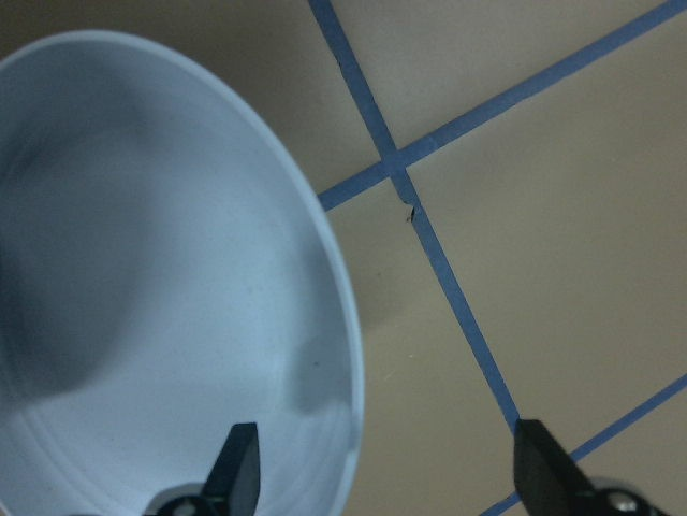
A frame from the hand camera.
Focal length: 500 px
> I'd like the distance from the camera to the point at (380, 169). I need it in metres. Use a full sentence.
In camera coordinates, the point at (380, 169) has a depth of 0.262 m.
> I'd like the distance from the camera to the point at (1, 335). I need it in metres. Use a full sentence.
In camera coordinates, the point at (1, 335) has a depth of 0.211 m.
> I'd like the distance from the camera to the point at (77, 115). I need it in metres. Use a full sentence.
In camera coordinates, the point at (77, 115) has a depth of 0.176 m.
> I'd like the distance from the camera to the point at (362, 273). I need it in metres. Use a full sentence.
In camera coordinates, the point at (362, 273) has a depth of 0.271 m.
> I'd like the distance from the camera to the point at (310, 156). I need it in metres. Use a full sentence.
In camera coordinates, the point at (310, 156) has a depth of 0.253 m.
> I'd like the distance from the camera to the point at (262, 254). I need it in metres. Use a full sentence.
In camera coordinates, the point at (262, 254) has a depth of 0.169 m.
